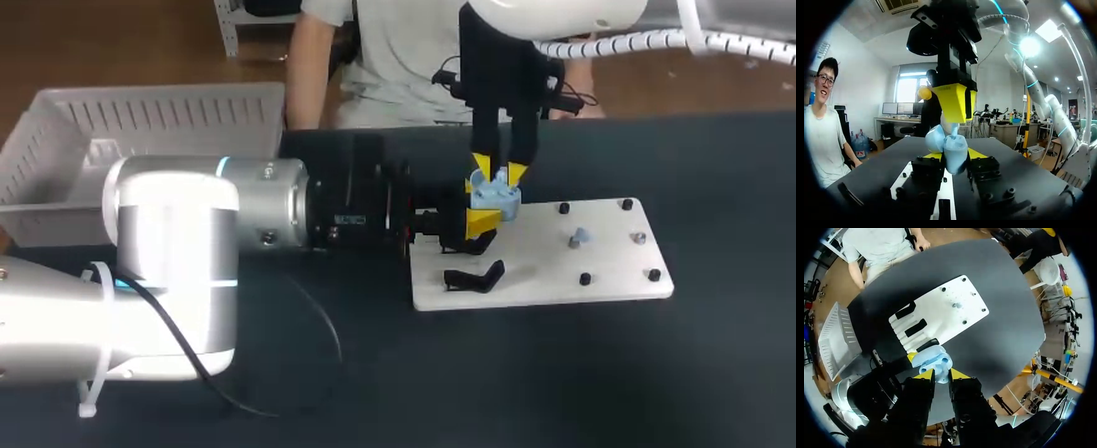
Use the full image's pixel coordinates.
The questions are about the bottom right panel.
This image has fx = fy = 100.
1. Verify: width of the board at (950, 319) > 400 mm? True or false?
false
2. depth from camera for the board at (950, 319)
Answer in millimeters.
~290 mm
